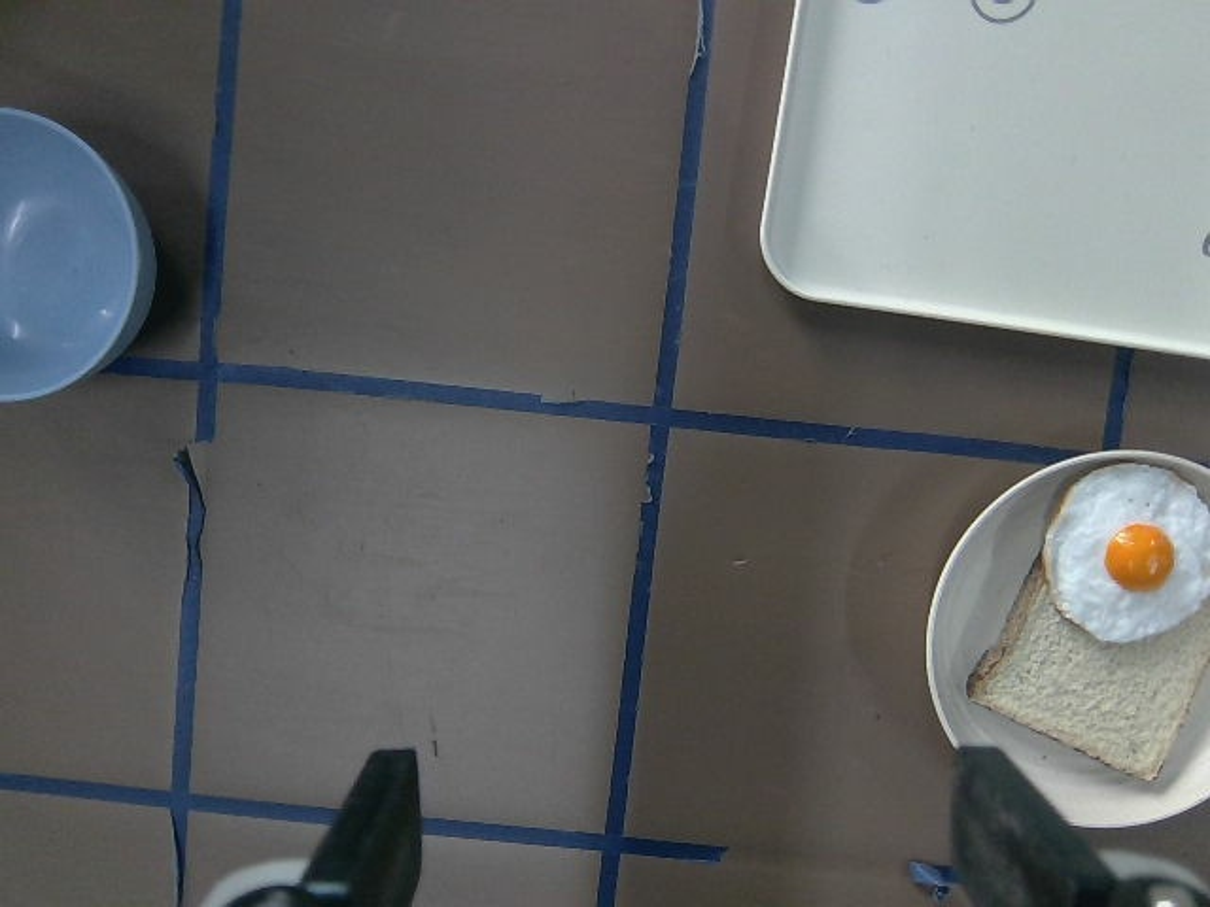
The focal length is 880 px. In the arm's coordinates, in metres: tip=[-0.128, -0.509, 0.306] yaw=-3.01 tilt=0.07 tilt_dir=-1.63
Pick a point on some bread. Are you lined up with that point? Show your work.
Bread: at (1110, 700)
Where the gripper would land: (630, 540)
Gap right in the image ≈ 0.250 m
Gap up in the image ≈ -0.089 m
Image right, in the arm's axes = (cos(yaw), sin(yaw)) = (cos(-3.01), sin(-3.01)) = (-0.991, -0.131)
Image up, in the arm's axes = (-sin(yaw), cos(yaw)) = (0.131, -0.991)
Move = gap right × image right + gap up × image up = 0.250 × (-0.991, -0.131) + (-0.089) × (0.131, -0.991) = (-0.259, 0.055) m
Goal = tip + move = (-0.128, -0.509) + (-0.259, 0.055) = (-0.387, -0.454) m
Distance to move = √((-0.259)² + 0.055²) = 0.265 m
Lined up (within 0.02 m)? 0.265 ≥ 0.02, so no
